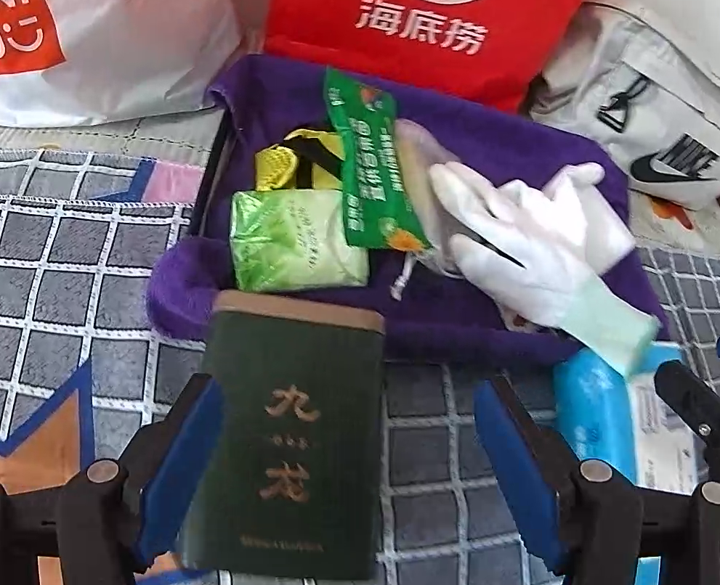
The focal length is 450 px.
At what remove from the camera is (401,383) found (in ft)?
0.837

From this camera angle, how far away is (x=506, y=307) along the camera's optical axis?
11.35 inches

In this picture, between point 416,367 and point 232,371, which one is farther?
point 416,367

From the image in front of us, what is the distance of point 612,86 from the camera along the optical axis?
1.085 ft

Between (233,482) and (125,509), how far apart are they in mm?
94

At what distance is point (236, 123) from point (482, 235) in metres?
0.179

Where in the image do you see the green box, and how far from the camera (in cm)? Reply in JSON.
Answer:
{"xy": [295, 438], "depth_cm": 16.8}

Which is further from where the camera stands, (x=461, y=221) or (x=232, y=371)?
(x=461, y=221)

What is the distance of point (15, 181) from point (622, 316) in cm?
40.8

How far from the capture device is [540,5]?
260mm

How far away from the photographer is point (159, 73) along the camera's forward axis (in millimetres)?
252

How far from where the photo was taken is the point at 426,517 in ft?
0.731

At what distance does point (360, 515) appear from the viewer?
0.161 m

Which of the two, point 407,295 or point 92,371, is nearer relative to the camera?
point 92,371

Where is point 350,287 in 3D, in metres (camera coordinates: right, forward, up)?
(-0.006, 0.264, 0.003)

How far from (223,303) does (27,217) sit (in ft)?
0.573

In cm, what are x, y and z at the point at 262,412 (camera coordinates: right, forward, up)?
(-3.8, 17.0, -4.8)

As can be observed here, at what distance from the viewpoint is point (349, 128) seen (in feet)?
0.824

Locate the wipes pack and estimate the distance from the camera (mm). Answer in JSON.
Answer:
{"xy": [611, 408], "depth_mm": 219}
